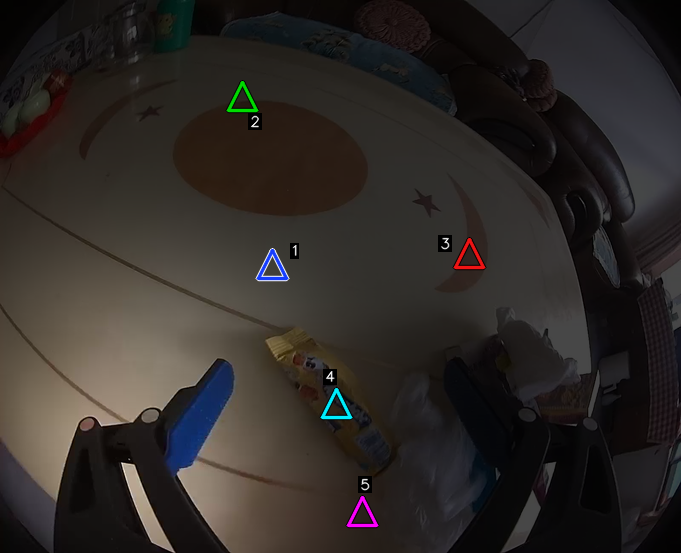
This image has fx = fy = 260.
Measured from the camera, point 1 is 18.5 cm away.
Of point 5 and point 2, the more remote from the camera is point 2.
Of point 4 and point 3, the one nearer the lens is point 4.
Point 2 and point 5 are 44.9 cm apart.
